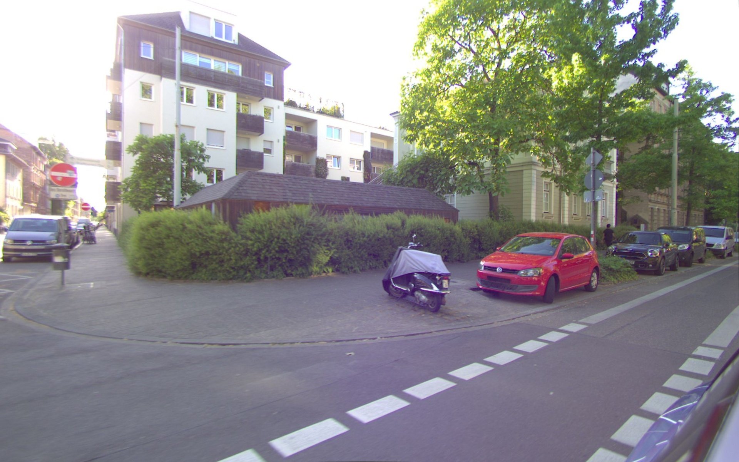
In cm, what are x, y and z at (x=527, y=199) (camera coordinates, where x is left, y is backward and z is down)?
(-915, -2150, -146)

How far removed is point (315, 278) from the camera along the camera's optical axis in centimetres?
973

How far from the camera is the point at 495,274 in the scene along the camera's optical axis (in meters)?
8.23

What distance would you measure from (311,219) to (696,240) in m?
18.0

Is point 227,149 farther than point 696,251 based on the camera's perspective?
Yes

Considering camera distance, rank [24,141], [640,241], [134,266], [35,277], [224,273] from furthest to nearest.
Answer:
[24,141]
[640,241]
[35,277]
[134,266]
[224,273]

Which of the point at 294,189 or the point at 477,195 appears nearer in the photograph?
the point at 294,189

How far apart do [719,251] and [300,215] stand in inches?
1035

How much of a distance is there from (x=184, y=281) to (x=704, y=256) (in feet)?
77.0

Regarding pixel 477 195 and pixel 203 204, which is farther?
pixel 477 195

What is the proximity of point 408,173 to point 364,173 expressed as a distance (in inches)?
913

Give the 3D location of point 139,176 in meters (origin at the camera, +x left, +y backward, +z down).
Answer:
(12.45, -21.16, -2.65)

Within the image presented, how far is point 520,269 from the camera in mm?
7968

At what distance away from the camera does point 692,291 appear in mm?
9471

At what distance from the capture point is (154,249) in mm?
9972

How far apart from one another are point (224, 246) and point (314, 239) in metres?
2.22

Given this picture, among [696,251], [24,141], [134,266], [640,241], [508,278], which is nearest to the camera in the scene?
[508,278]

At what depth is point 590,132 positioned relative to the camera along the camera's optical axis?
1199cm

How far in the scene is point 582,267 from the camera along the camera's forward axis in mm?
8962

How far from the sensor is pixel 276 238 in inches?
370

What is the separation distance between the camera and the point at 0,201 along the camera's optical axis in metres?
50.2

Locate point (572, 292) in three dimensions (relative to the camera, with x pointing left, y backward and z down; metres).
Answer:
(-5.06, -9.31, 1.53)

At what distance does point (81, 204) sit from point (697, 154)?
1576 inches
